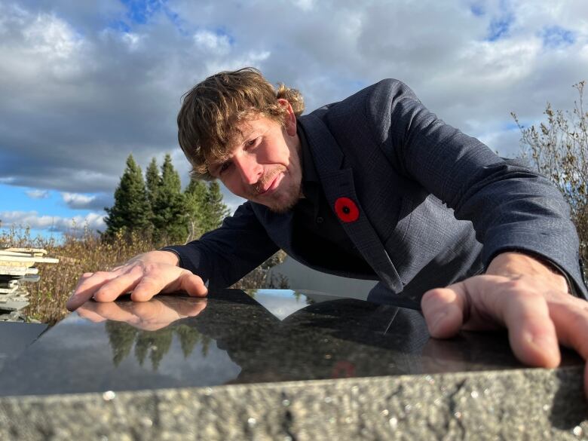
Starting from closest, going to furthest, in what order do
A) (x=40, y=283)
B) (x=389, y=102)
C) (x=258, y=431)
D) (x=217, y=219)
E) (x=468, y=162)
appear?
(x=258, y=431), (x=468, y=162), (x=389, y=102), (x=40, y=283), (x=217, y=219)

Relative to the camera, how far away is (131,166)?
3272 cm

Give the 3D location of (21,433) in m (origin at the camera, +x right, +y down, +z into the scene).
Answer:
(-0.28, 0.22, 0.52)

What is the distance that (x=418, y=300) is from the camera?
8.23 ft

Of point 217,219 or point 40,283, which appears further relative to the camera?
point 217,219

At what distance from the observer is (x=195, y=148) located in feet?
7.89

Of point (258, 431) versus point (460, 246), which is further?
point (460, 246)

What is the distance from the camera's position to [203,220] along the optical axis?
33875mm

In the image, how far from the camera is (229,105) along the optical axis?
89.4 inches

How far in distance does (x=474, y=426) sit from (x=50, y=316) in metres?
6.99

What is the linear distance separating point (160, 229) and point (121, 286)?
2965cm

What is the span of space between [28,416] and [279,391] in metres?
0.26

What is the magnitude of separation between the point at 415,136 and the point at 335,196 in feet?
1.52

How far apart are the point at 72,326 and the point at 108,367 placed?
37 centimetres

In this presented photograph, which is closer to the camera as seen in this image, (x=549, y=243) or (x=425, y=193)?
(x=549, y=243)

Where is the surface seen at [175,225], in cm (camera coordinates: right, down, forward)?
(-728, 28, 3027)

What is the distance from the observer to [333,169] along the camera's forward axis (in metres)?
2.13

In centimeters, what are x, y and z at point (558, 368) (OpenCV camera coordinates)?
(36, 20, 67)

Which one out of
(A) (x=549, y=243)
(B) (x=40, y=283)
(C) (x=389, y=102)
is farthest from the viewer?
(B) (x=40, y=283)

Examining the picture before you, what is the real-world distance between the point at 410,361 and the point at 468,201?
0.80 metres

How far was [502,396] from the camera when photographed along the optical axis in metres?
0.64

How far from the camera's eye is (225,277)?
2.44 metres

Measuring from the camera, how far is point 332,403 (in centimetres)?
57
